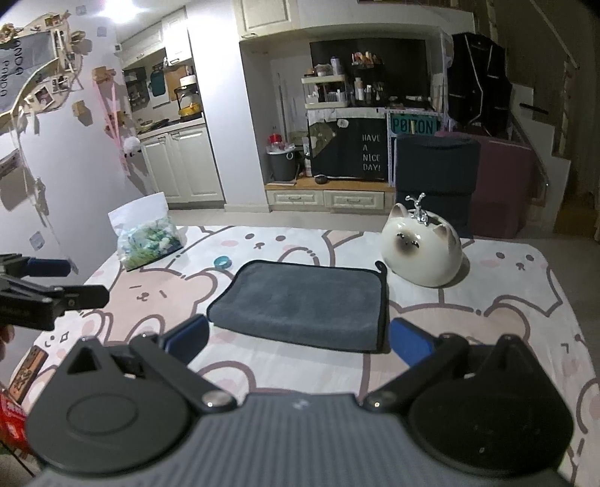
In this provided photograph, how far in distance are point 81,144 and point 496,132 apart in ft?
7.736

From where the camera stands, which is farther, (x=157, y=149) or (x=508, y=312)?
(x=157, y=149)

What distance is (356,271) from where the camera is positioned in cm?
54.0

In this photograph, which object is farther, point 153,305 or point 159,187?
point 159,187

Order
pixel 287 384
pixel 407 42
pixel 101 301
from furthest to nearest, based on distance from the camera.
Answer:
pixel 407 42 > pixel 287 384 > pixel 101 301

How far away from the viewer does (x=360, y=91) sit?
68.84 inches

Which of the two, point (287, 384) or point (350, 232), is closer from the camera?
point (287, 384)

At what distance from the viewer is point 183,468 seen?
0.034 meters

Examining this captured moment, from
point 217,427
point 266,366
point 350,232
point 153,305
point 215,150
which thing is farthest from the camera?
point 215,150

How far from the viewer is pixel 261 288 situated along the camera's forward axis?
0.528 m

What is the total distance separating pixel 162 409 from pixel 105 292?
0.181m

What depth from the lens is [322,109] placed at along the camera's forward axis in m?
1.901

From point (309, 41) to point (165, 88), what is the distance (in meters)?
1.681

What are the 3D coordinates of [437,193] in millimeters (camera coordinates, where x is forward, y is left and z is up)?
(1121, -613, 277)

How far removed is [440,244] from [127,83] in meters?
3.415

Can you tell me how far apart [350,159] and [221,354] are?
195.2cm

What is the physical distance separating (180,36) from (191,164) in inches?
49.18

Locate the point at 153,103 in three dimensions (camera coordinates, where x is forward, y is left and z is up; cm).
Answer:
(258.9, 173.1, 178.6)

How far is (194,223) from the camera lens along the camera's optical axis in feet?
8.196

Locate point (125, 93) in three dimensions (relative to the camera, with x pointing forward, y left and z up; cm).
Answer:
(93.7, 80.7, 74.9)

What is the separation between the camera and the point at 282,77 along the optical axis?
2118 mm

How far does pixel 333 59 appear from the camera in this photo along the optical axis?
1.675m

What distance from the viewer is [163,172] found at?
2.543 meters
